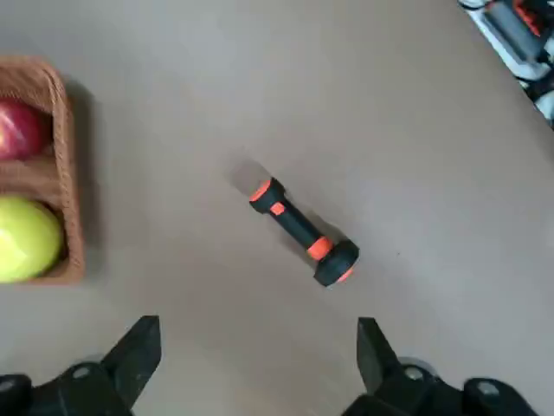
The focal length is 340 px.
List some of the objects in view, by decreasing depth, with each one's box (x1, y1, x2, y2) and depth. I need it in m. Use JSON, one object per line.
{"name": "brown wicker basket", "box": [0, 56, 84, 284], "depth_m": 0.444}
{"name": "green apple", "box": [0, 196, 63, 283], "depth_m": 0.398}
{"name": "red apple", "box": [0, 99, 52, 160], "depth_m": 0.389}

